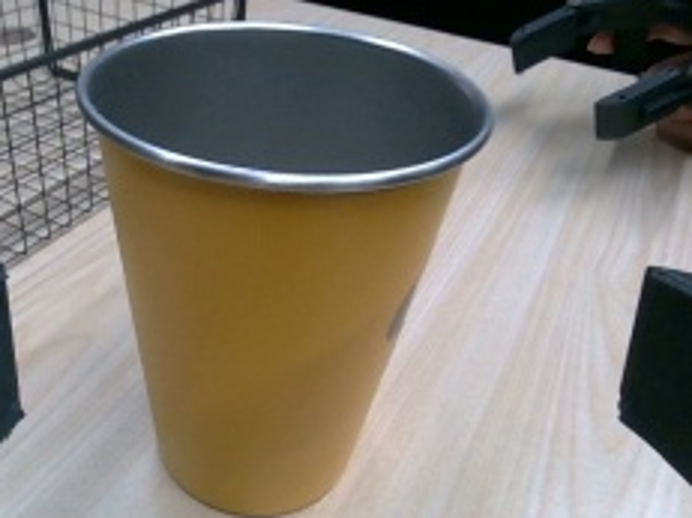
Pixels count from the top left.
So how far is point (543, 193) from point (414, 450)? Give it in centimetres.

Best guess: 19.6 centimeters.

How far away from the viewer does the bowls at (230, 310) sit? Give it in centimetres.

I can't find the bowls in this picture.

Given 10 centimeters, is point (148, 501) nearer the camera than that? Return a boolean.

false

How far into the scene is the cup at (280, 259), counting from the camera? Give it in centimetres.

Looks like 11.5 centimeters.

